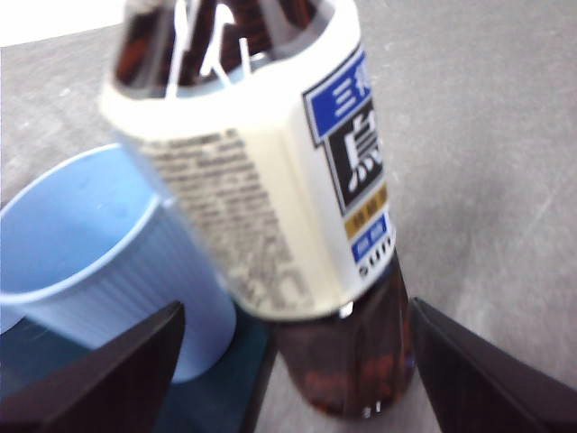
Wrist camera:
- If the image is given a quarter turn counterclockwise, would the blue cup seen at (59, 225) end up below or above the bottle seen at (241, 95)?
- Below
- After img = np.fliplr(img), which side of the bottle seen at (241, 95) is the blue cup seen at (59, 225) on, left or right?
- Right
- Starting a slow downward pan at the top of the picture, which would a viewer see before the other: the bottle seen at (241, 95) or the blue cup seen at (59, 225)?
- The bottle
